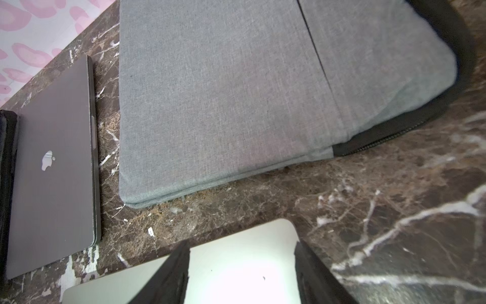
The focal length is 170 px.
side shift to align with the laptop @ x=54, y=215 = 277 mm to the left.
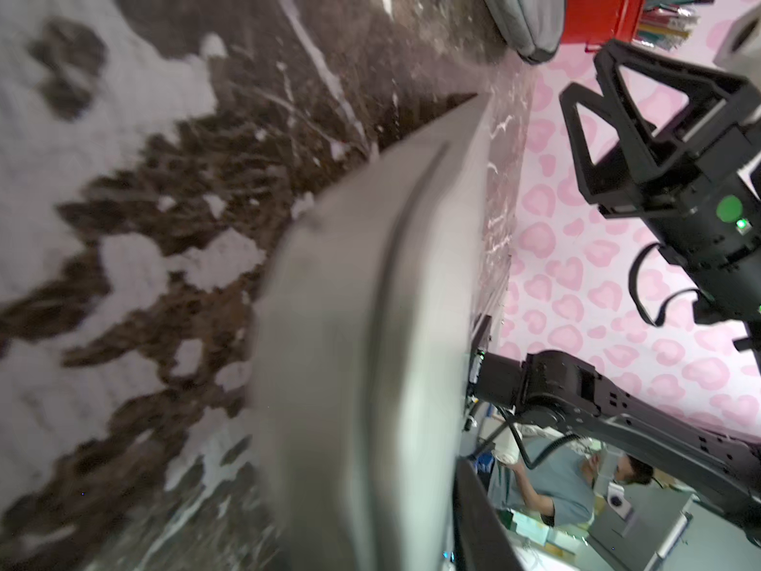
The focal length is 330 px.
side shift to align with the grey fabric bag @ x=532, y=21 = 80 mm to the right.
